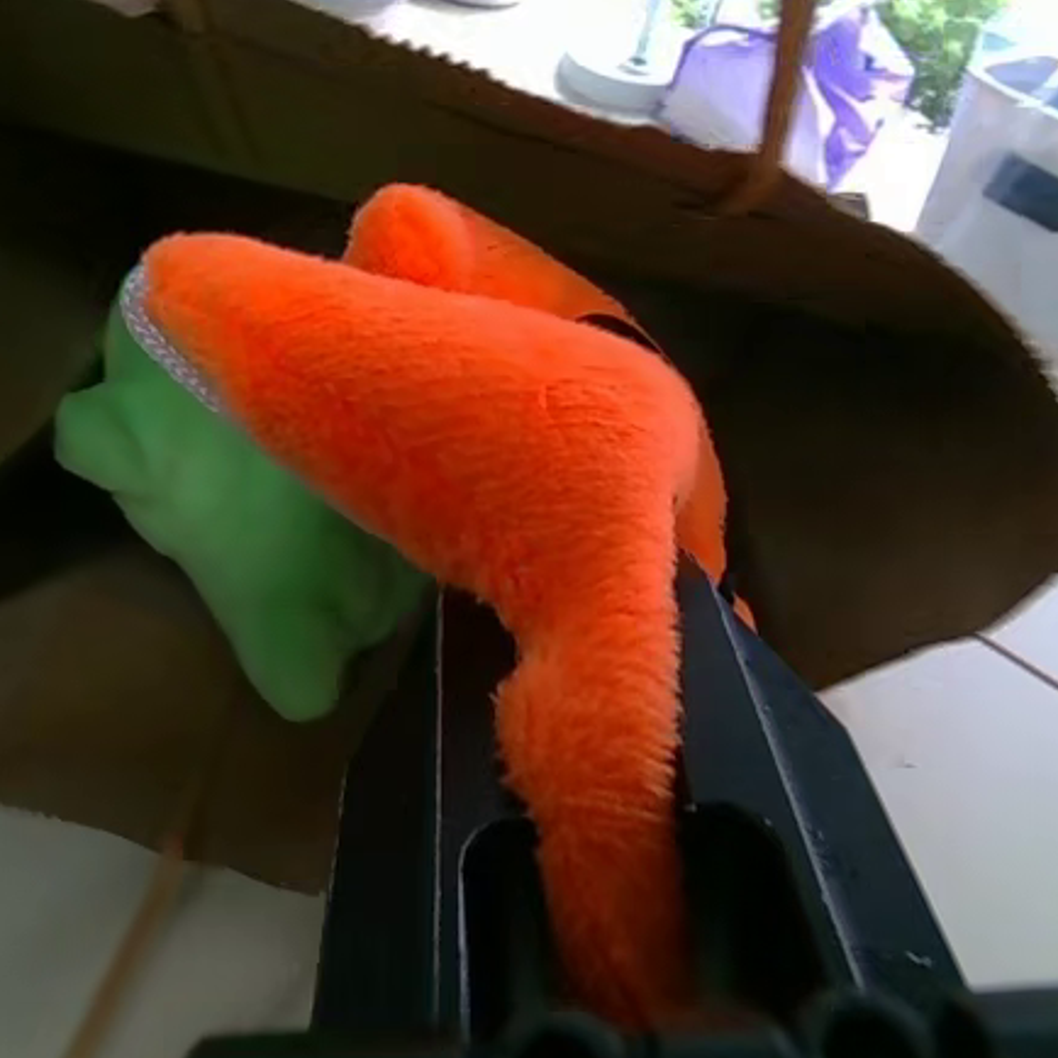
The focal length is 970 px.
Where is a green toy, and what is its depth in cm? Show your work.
Location: (305, 591)
Opposite edges: (69, 397), (357, 650)
Apparent size = √((357 - 69)² + (650 - 397)²) = 383 px
True size ≈ 6.6 cm
Distance = focal length · true size / apparent size = 970 · 6.6 / 383 = 16.7 cm
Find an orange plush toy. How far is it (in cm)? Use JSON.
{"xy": [520, 447], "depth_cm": 6.9}
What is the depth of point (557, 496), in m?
0.07
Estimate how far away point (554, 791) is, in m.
0.06
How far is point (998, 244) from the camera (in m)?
0.37
